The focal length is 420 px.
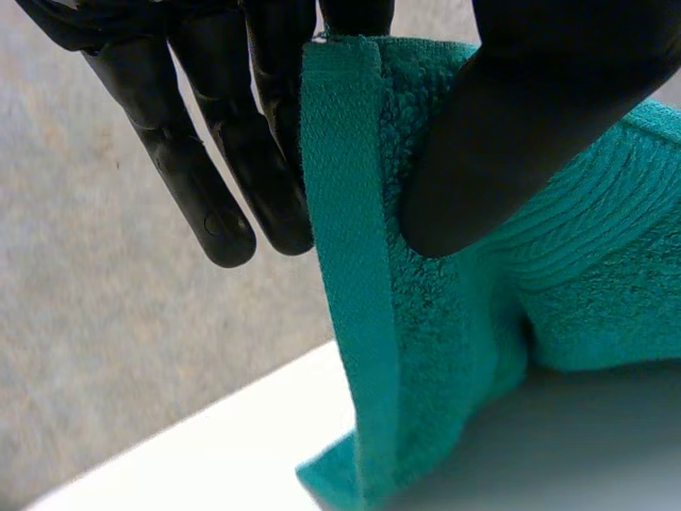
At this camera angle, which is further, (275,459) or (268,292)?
(268,292)

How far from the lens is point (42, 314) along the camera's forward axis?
22.01 inches

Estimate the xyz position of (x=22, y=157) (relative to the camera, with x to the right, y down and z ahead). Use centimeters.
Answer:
(-41.9, -13.4, 54.5)

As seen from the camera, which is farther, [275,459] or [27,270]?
[27,270]

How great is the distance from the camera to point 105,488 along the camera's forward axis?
0.512 m

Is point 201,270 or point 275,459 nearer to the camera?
point 275,459

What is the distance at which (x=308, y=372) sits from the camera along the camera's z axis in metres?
0.608

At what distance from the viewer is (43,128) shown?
550 millimetres

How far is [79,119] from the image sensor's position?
0.564 metres

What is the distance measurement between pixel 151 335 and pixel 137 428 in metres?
0.136

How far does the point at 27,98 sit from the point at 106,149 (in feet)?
0.359

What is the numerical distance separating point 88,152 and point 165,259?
0.176m

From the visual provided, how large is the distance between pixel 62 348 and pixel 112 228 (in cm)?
17.8

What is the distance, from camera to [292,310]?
0.673 m

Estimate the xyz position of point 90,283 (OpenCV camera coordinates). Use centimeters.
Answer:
(-34.8, 3.4, 57.7)

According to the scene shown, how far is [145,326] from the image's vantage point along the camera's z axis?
1.975 feet

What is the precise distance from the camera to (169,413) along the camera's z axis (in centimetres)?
61.6
